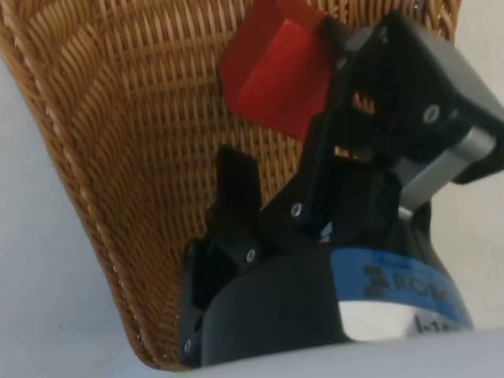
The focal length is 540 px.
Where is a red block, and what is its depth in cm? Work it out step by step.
Pixel: (277, 61)
Edge pixels: (250, 120), (314, 8)
Apparent size = √((314 − 250)² + (120 − 8)²) = 129 px
Actual size ≈ 6.1 cm
Depth = focal length × actual size ÷ apparent size = 540 × 6.1 ÷ 129 = 25.5 cm
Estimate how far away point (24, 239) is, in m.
0.383
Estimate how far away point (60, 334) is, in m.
0.451
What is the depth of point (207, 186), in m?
0.341
